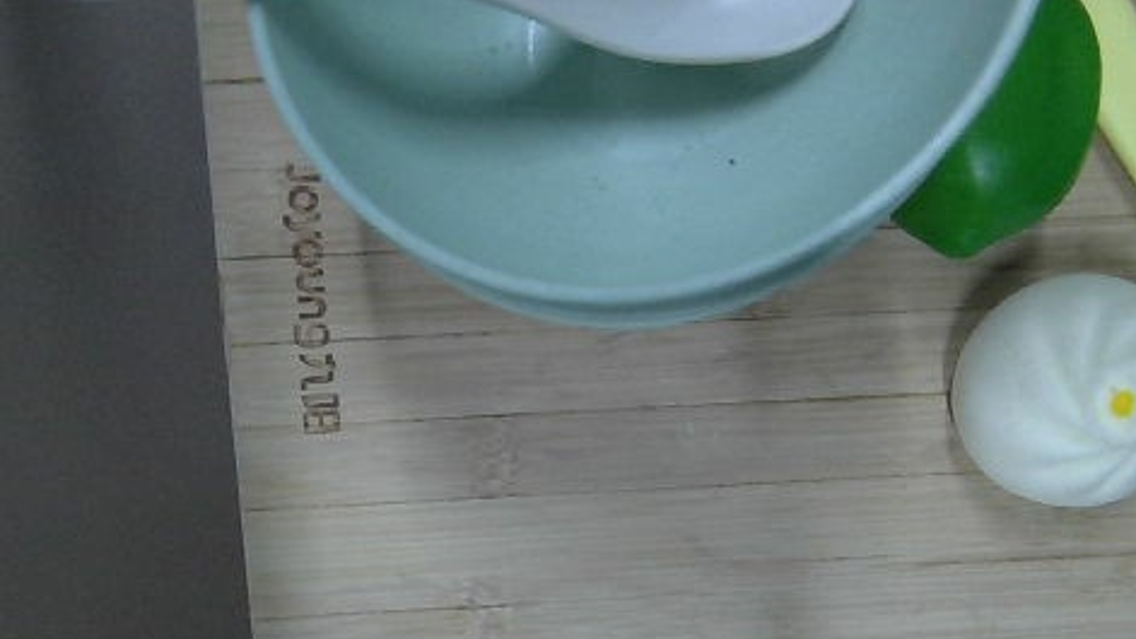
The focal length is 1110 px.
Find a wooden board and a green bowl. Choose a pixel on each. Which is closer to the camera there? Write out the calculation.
Wooden board: pixel (517, 519), depth ≈ 30.5 cm
Green bowl: pixel (580, 184), depth ≈ 23.4 cm
Depths: 23.4 < 30.5
Closer: green bowl
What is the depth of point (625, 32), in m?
0.218
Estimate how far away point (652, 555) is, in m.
0.307
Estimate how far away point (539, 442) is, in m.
0.302
